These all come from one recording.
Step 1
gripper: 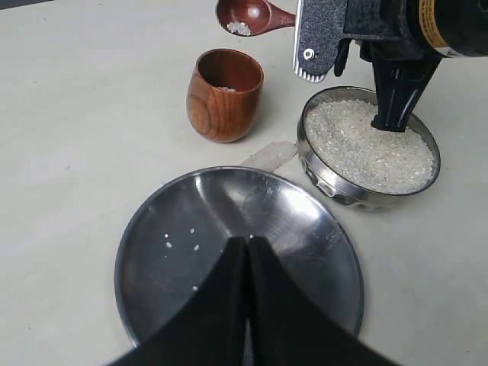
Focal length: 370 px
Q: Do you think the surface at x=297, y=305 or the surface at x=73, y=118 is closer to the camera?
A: The surface at x=297, y=305.
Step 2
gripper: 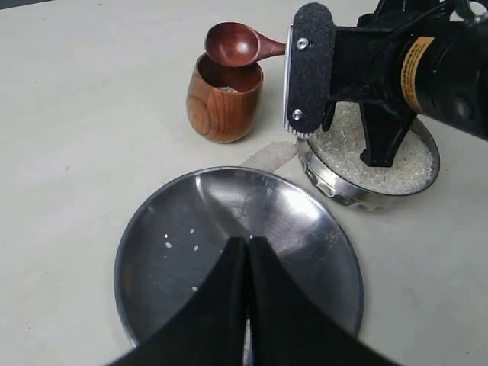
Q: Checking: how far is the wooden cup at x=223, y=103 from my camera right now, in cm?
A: ~34.5cm.
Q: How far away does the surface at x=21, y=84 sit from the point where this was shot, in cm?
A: ~39.2cm.
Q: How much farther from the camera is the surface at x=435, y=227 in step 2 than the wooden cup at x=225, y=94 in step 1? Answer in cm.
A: 5.4cm.
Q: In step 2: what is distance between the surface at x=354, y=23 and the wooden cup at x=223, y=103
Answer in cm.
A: ~38.4cm.
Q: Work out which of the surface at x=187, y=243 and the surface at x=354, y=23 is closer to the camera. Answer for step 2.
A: The surface at x=187, y=243.
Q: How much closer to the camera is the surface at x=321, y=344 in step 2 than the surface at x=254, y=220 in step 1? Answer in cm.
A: 28.4cm.
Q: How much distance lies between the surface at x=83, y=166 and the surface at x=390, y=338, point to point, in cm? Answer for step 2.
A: ~30.4cm.
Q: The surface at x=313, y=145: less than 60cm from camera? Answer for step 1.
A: Yes.
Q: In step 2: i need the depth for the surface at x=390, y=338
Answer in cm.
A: ~31.0cm.
